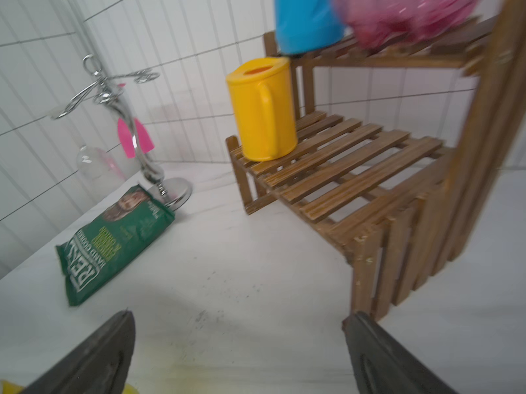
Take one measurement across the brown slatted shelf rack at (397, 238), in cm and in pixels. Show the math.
Physical size ≈ 23.9 cm
Edge pixels: (323, 48), (492, 184)
Apparent size = √((492 − 323)² + (184 − 48)²) = 217 px
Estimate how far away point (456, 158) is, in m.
0.193
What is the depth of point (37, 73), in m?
0.630
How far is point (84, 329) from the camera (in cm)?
37.5
